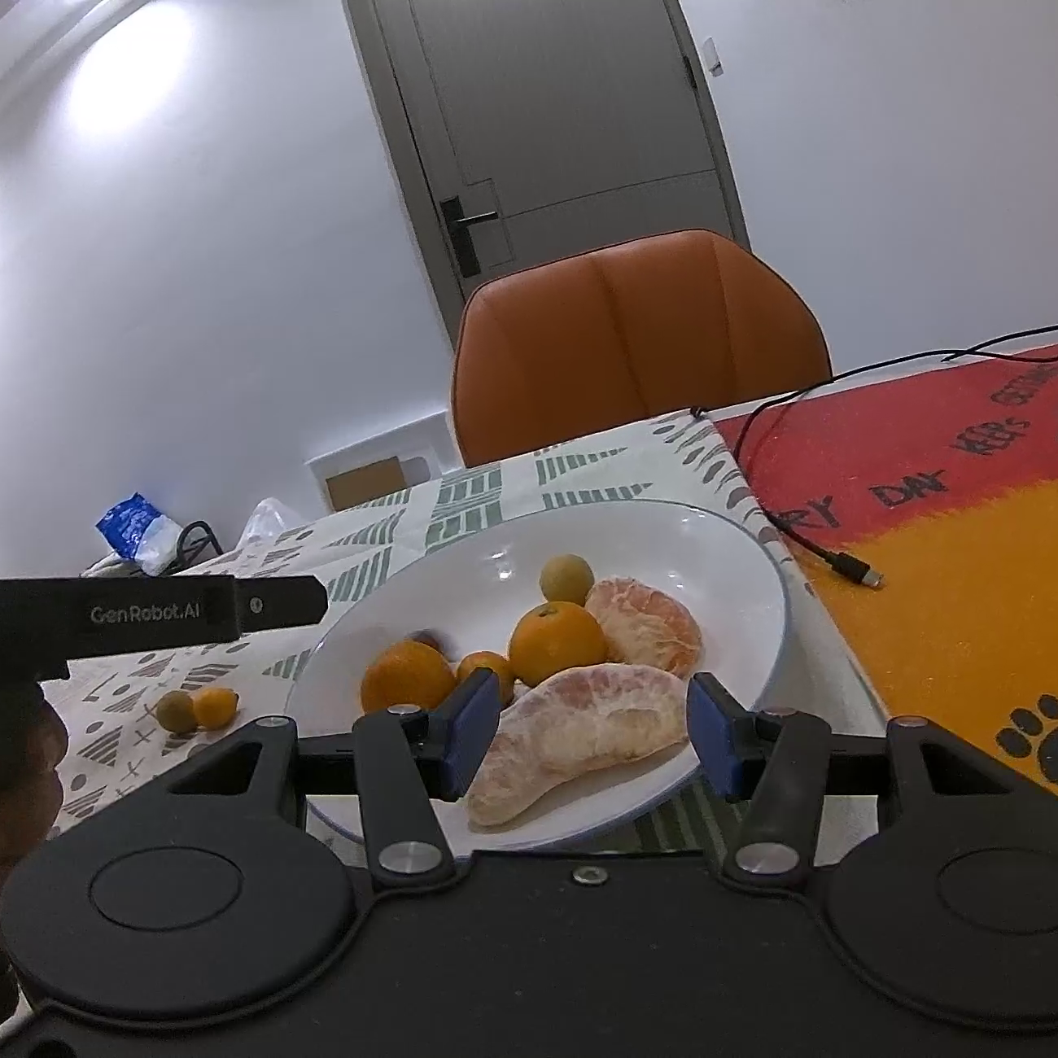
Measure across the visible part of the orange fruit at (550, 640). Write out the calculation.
Physical size ≈ 3.9 cm
Edges: (508, 655), (598, 624)
Apparent size = √((598 - 508)² + (655 - 624)²) = 95 px
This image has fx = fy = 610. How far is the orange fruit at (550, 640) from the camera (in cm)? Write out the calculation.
Depth = focal length · physical size / apparent size = 610 · 3.9 / 95 = 25.0 cm
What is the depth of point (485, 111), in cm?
135.7
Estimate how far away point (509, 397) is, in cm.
71.6
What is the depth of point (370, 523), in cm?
49.8
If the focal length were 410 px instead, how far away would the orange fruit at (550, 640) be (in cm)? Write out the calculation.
Depth = focal length · physical size / apparent size = 410 · 3.9 / 95 = 16.8 cm
